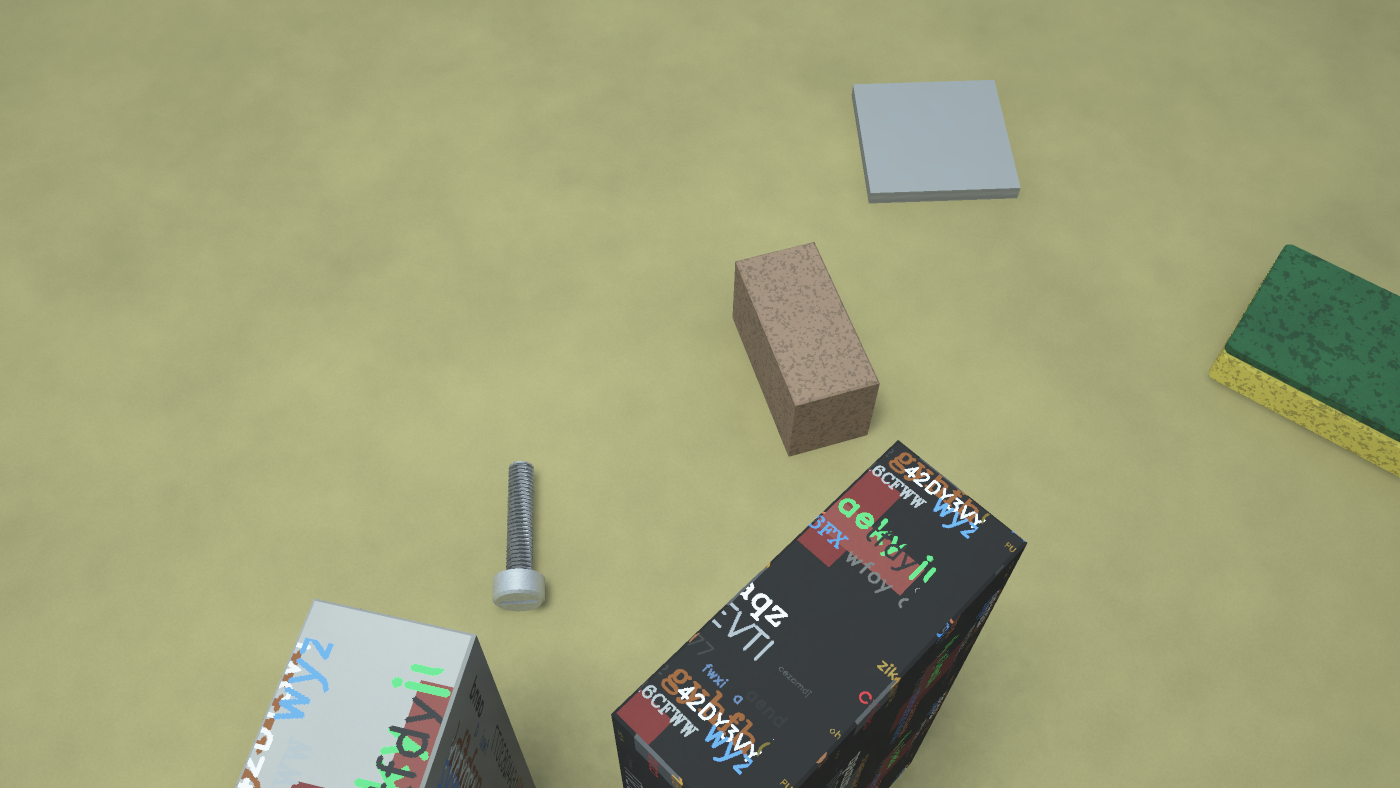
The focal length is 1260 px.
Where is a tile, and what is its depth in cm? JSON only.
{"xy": [934, 142], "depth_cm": 58.3}
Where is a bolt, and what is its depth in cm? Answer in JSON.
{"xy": [519, 570], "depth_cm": 45.6}
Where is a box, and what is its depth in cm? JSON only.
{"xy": [803, 349], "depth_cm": 48.2}
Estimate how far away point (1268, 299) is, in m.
0.514
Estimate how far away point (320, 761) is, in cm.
26.7
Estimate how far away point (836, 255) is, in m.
0.557
